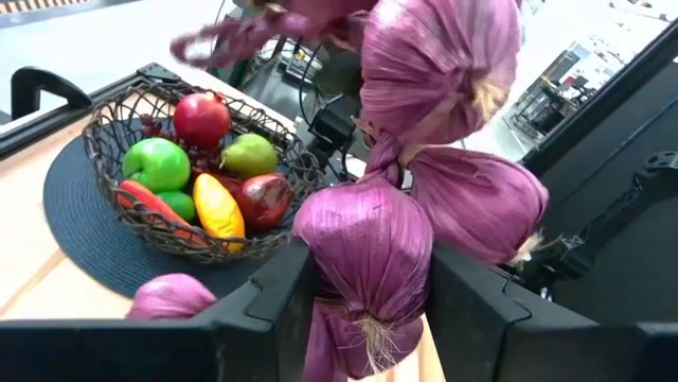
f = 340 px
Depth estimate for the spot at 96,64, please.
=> Somewhere near 1.950 m.
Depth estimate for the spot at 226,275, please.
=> Somewhere near 0.458 m.
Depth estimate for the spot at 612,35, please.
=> Somewhere near 4.439 m.
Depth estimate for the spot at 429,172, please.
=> Somewhere near 0.114 m.
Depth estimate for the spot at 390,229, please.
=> Somewhere near 0.091 m.
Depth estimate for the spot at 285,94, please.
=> Somewhere near 2.531 m.
